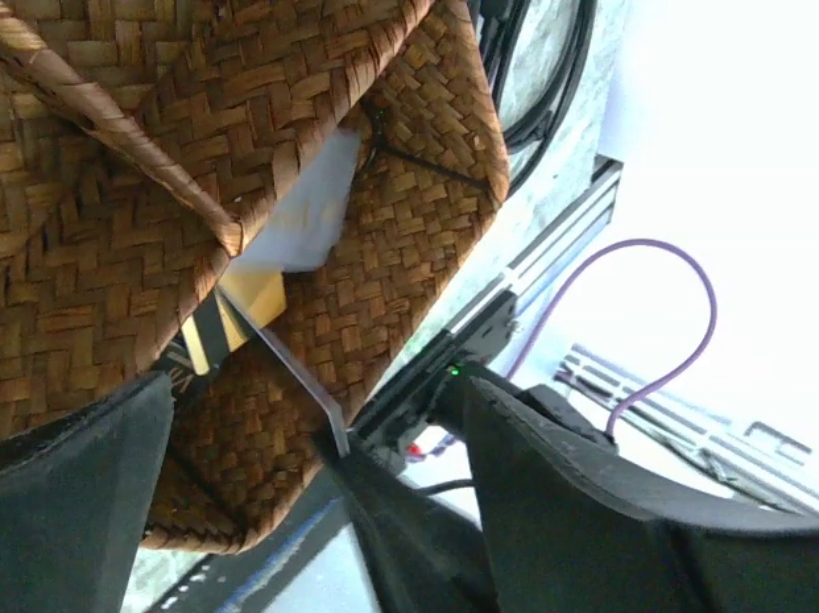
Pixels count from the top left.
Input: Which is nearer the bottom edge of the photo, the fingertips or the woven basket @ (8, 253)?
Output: the fingertips
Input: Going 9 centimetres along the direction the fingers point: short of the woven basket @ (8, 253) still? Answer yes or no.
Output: no
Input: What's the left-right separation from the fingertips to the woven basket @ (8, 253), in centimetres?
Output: 10.1 left
